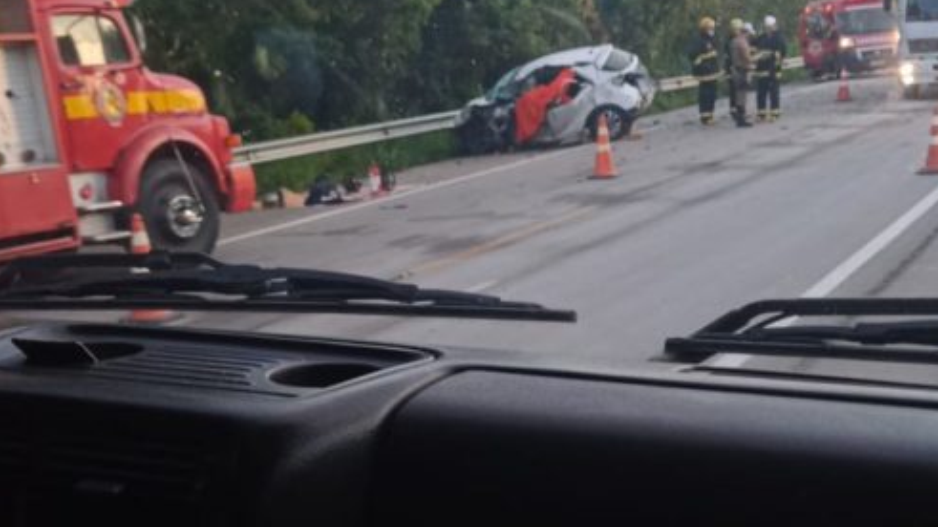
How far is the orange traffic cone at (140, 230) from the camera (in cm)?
1093.8
